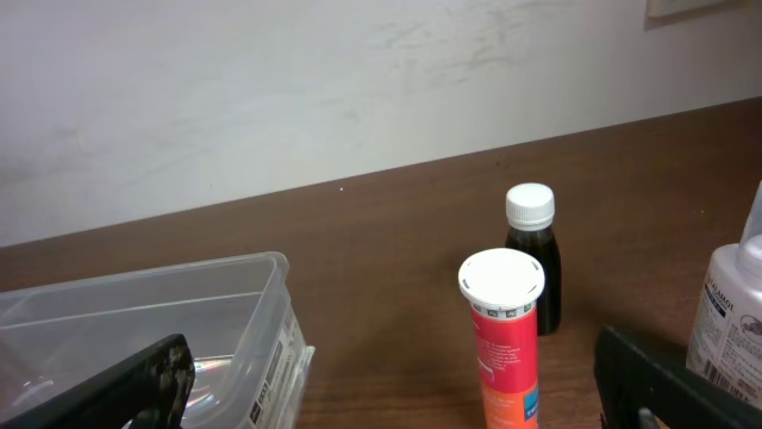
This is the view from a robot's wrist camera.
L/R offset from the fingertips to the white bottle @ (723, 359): 177 millimeters right
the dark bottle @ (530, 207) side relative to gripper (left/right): right
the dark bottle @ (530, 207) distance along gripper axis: 154 millimeters
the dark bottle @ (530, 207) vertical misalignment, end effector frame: 28 millimeters down
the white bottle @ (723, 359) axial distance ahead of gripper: 78 millimeters
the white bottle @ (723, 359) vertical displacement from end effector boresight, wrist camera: 79 millimeters down
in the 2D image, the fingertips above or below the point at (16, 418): above
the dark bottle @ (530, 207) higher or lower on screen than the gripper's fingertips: higher
